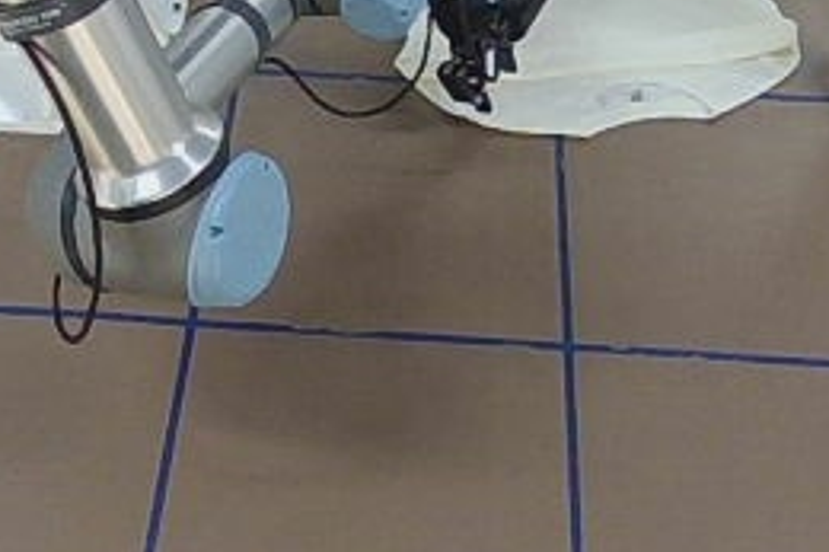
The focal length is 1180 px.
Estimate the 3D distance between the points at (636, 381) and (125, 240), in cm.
59.1
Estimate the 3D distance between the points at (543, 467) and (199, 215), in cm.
47.7
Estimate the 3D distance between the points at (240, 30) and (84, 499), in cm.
46.9
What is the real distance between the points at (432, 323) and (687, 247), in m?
0.308
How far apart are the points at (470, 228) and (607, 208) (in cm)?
16.2
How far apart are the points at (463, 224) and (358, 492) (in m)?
0.365
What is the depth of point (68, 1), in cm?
72.6
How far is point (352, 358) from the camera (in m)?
1.226
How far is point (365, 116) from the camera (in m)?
1.430
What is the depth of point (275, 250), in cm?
91.0
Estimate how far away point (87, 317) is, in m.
1.257
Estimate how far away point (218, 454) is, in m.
1.159
